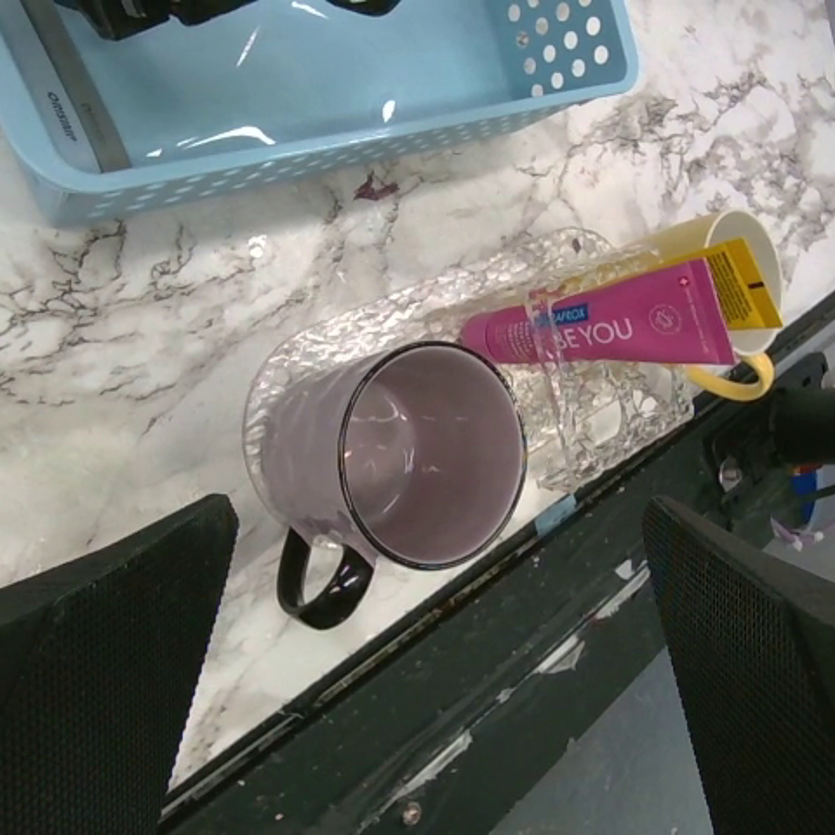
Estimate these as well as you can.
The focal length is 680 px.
> If the picture were rotated 90 degrees to the right, would the purple mug located at <395, 451> sit above or below the pink toothpaste?
Above
> Which would be the incorrect pick if the instruction was 'take the one on the right in this view', the purple mug located at <395, 451> or the pink toothpaste?
The purple mug
> Would the pale yellow mug located at <734, 218> be cut away before the middle if you cropped the photo bit by bit from its right side?
Yes
